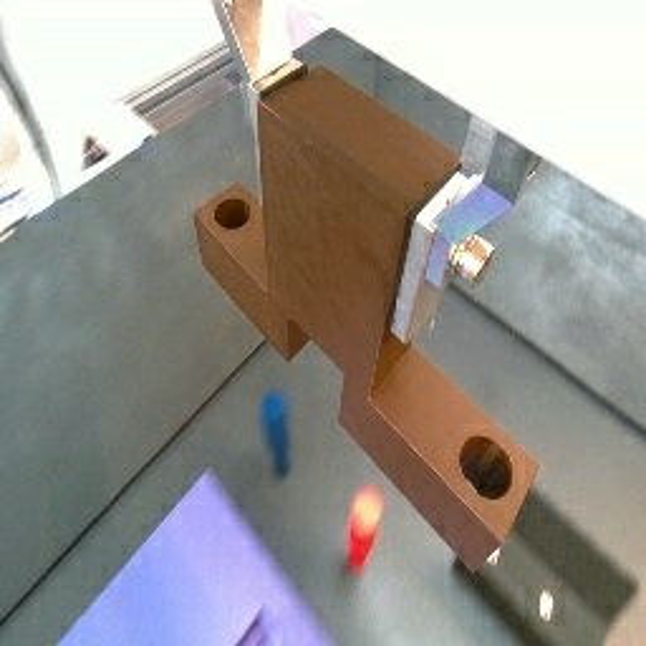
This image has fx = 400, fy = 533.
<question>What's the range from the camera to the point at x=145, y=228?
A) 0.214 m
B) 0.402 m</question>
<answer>B</answer>
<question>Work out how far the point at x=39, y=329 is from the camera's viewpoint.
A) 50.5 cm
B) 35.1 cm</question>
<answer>B</answer>
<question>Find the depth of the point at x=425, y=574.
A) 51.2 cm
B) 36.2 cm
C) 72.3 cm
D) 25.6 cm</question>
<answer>B</answer>
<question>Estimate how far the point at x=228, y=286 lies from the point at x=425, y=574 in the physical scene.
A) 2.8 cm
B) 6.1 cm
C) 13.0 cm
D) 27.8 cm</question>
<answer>D</answer>
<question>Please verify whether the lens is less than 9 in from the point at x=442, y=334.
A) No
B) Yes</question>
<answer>A</answer>
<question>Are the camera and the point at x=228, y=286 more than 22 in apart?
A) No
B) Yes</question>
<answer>A</answer>
